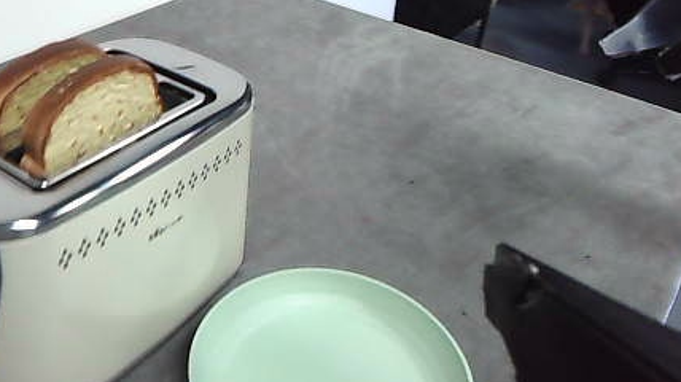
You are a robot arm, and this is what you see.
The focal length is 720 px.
- my fingertips and the similar slice at <31, 80>, less than 31 inches apart?
- Yes.
- So is the bread at <96, 113> left of the fingers, or right of them? Tell me briefly.
- left
- Would you say the toaster at <110, 252> is left or right of the gripper? Tell me briefly.
- Confirmed: left.
- From this vantage point, how far off is the toaster at <110, 252>? Answer in a sentence.
- That's 17.4 inches.
- How far forward of the tool tip is the bread at <96, 113>, along the tool axis? Tell me briefly.
- Roughly 11.8 inches ahead of the tips.
